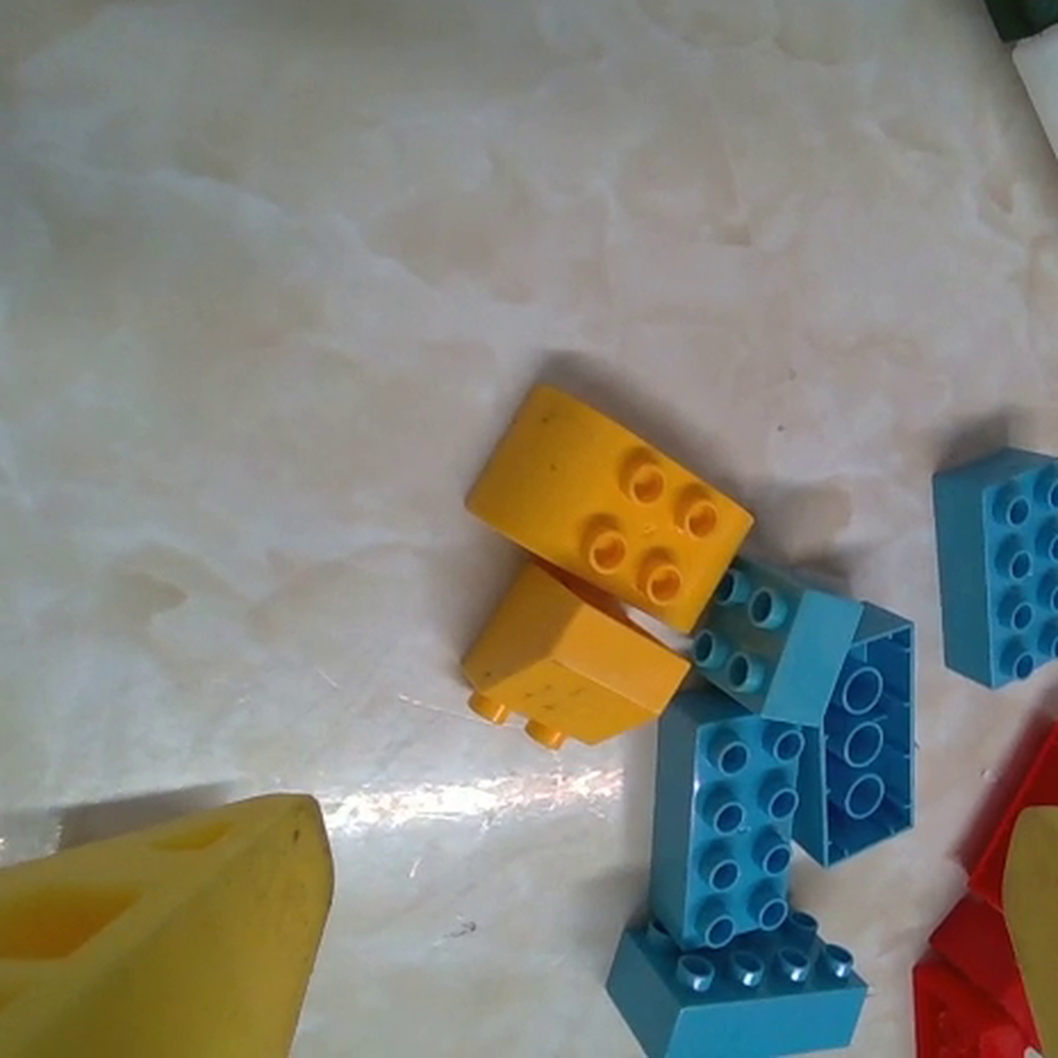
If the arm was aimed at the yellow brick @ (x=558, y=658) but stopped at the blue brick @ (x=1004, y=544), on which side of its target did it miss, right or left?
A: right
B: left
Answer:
A
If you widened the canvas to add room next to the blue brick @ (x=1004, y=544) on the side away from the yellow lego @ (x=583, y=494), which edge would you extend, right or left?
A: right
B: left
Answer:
A
